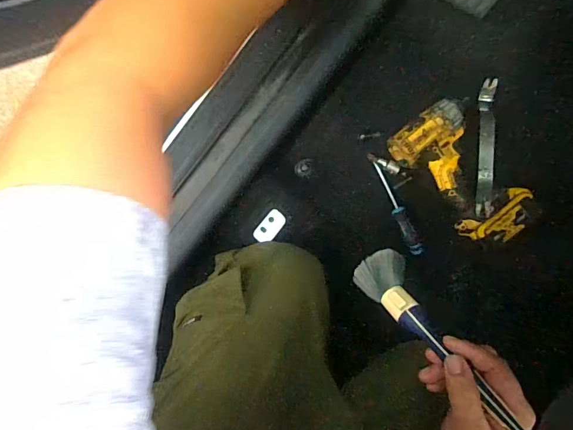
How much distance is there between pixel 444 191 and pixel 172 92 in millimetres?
539

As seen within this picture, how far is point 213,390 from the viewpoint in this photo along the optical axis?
0.447m

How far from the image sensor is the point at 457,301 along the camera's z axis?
26.63 inches

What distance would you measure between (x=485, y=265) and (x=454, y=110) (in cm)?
25.3

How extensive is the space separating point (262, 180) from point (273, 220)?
6.8cm

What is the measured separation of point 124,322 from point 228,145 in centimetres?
44.2

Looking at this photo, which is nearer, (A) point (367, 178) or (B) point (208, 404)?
(B) point (208, 404)

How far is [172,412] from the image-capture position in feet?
1.434

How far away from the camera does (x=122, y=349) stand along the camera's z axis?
15.9cm

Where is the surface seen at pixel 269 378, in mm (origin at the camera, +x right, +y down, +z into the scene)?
(-21, 198, 474)

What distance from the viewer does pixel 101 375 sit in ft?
0.476

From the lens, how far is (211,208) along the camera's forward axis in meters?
0.582

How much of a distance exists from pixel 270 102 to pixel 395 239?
0.321 metres

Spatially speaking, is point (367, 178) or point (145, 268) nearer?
point (145, 268)

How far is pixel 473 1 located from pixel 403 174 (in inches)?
11.38

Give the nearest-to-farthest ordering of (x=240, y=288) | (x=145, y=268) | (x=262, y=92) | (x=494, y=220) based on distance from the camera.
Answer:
(x=145, y=268)
(x=240, y=288)
(x=262, y=92)
(x=494, y=220)

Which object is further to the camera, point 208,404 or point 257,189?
point 257,189

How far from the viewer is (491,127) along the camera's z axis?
66.3 centimetres

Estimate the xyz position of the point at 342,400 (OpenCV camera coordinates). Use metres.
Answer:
(0.072, 0.241, 0.510)

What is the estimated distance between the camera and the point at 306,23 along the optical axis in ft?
1.883

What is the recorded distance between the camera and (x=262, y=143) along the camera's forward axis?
0.594 meters

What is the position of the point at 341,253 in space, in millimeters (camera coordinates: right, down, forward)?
(95, 69, 700)

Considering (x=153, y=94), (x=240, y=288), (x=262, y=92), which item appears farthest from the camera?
(x=262, y=92)
